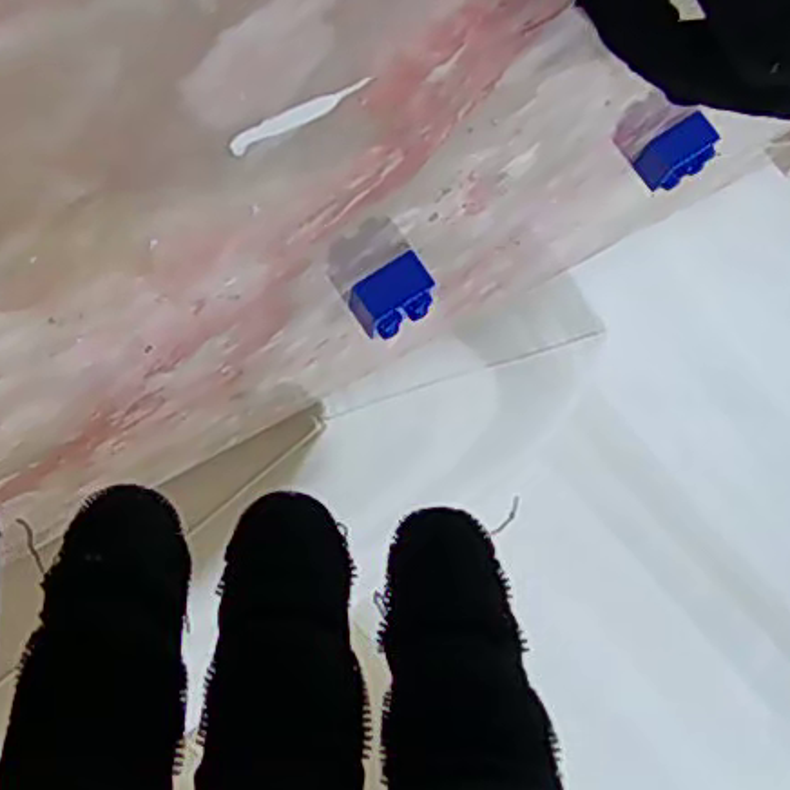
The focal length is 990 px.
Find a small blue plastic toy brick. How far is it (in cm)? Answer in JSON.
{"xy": [676, 154], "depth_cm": 50.9}
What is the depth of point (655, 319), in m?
0.79
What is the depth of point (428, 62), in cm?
26.4
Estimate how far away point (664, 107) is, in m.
0.44
